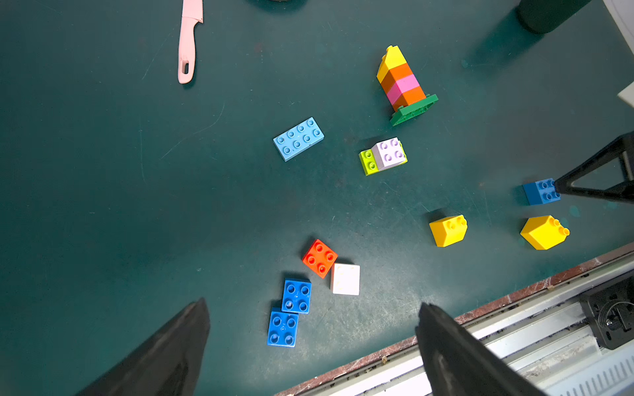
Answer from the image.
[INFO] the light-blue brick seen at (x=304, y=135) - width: 3.2 centimetres
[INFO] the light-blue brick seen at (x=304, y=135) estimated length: 6.2 centimetres
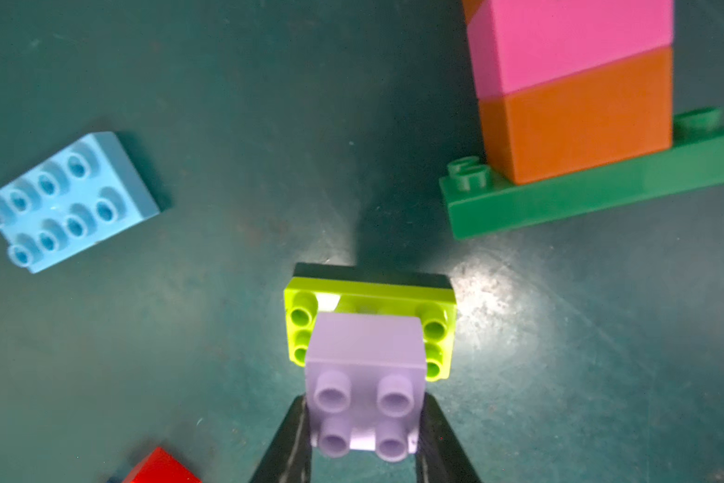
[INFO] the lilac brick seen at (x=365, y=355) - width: 3.2 centimetres
